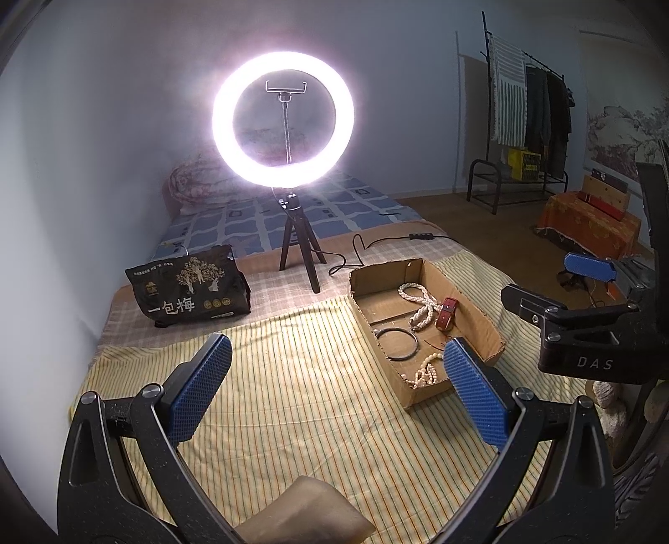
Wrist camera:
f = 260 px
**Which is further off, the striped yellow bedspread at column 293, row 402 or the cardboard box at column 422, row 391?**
The striped yellow bedspread

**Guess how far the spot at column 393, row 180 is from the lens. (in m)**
1.953 m

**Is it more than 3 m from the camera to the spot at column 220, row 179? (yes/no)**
No

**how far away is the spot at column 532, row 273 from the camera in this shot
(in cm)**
106.5 cm

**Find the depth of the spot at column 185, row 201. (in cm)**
106.3 cm

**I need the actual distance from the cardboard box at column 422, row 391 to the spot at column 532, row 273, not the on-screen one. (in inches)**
48.6 in

